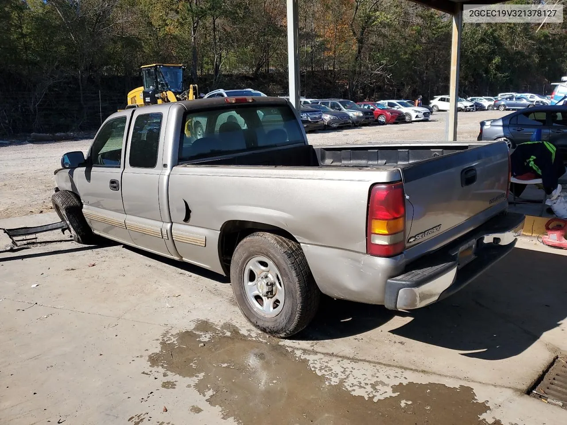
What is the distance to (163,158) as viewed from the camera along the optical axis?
14.2ft

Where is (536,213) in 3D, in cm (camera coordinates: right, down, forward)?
(381, 1, 707)

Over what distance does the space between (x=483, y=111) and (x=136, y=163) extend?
139 feet

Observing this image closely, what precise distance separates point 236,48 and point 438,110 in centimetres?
1940

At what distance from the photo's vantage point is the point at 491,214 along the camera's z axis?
12.9 ft

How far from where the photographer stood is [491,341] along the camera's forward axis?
143 inches

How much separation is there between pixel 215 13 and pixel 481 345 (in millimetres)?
39202

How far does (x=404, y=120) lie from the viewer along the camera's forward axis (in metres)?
31.6

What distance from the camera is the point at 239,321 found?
4109 mm

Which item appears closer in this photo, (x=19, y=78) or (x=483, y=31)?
(x=19, y=78)

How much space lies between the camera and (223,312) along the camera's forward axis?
14.0 ft

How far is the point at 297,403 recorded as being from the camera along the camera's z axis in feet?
9.73

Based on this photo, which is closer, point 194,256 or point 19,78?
point 194,256

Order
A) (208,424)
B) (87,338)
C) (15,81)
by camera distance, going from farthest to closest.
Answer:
(15,81) > (87,338) > (208,424)

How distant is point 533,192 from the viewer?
28.3ft

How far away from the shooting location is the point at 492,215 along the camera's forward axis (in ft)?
13.0

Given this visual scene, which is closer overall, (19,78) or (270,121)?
(270,121)

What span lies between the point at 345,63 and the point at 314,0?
7079 millimetres

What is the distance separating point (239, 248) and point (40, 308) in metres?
2.20

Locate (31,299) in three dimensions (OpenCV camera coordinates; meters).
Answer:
(-2.52, 0.87, 4.70)

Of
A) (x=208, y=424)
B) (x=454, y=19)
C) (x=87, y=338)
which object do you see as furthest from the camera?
(x=454, y=19)

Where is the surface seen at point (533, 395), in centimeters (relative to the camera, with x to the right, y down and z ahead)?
(158, 116, 297)

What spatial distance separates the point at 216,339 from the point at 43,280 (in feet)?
8.39
